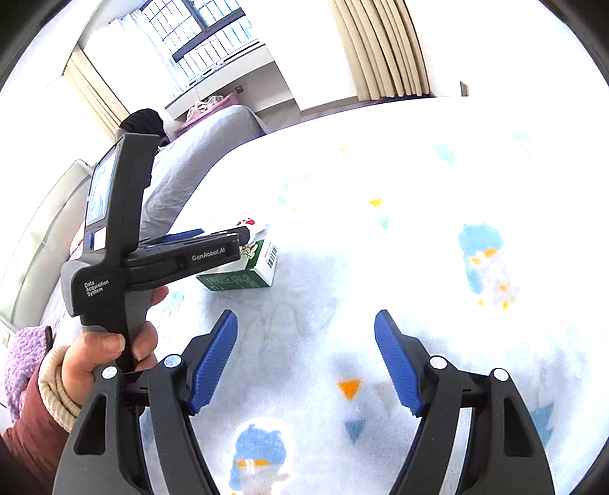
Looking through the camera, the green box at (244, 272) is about 20.3 cm away.
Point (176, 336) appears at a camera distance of 22.7 cm.
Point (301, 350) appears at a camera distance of 16.7 cm.
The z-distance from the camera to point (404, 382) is 7.4 cm.
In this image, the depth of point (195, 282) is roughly 26.6 cm.
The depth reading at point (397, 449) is 10.1 cm.
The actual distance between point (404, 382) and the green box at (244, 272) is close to 16.2 cm.
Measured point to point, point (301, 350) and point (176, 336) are 15.8 cm apart.
